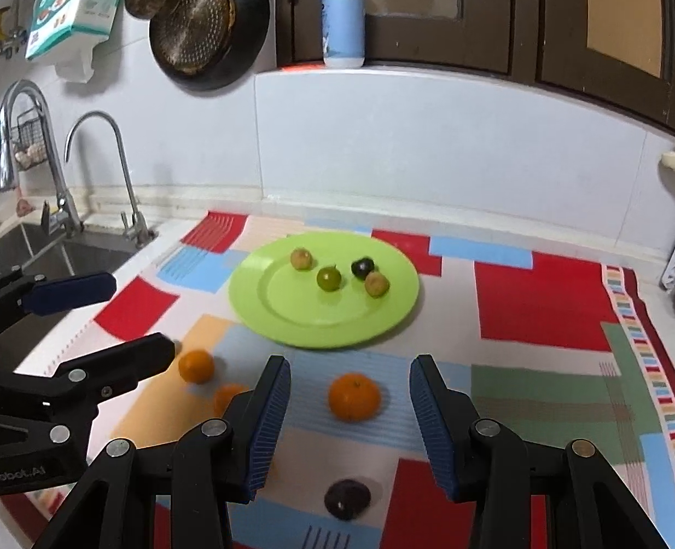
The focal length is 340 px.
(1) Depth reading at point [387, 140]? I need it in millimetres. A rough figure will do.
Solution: 440
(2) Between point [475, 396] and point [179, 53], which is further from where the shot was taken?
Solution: point [179, 53]
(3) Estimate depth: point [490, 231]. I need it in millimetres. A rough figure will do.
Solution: 451
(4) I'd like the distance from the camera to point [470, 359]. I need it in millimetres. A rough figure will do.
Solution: 309
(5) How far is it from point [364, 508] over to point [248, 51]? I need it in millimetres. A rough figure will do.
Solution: 540
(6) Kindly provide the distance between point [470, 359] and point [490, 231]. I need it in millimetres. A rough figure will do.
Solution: 224
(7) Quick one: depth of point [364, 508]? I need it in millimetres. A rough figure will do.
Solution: 195
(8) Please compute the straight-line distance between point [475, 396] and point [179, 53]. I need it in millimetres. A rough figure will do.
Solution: 587
